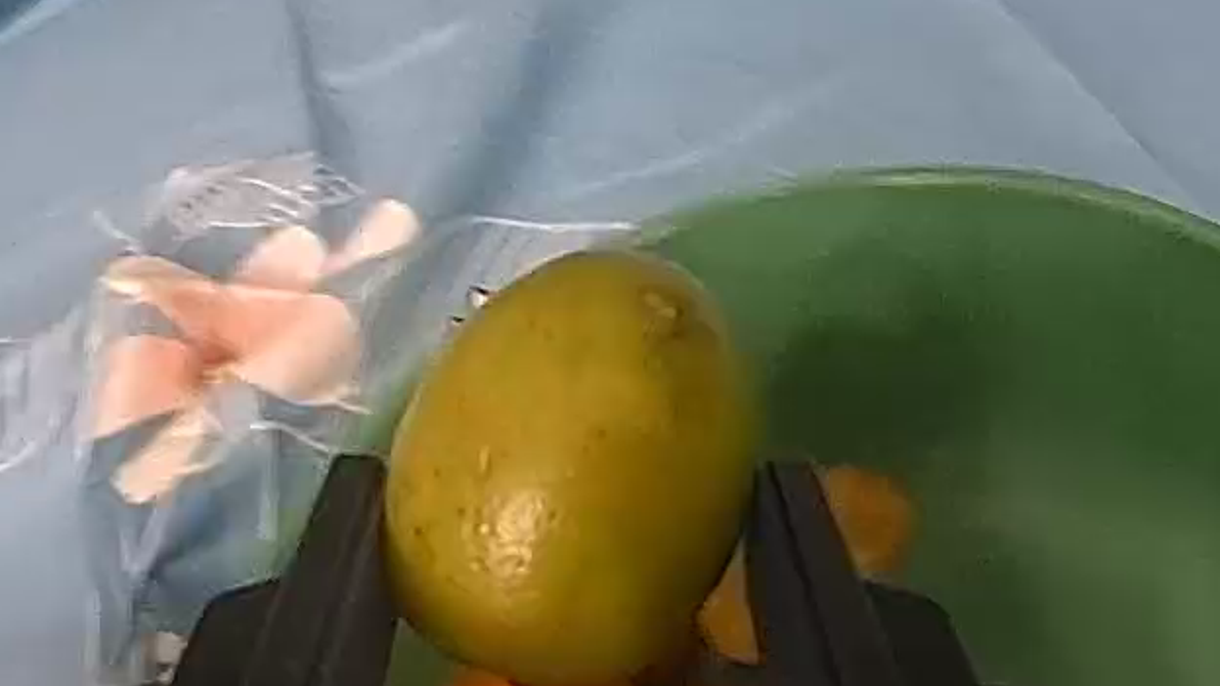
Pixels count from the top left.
Operator: Against the lemon at pixel (573, 452) as a reference, what is the depth of the green bowl at pixel (1203, 514) relative to the camera? Pick farther or closer.
[1] farther [2] closer
Robot: 1
Operator: Please say whether the lemon at pixel (573, 452) is narrow enough for gripper fingers that open to 6 centimeters.
[1] Yes [2] No
Robot: 1
Operator: To get the green bowl at pixel (1203, 514) over to the lemon at pixel (573, 452), would it have to go right or left in the image?
[1] right [2] left
Robot: 2
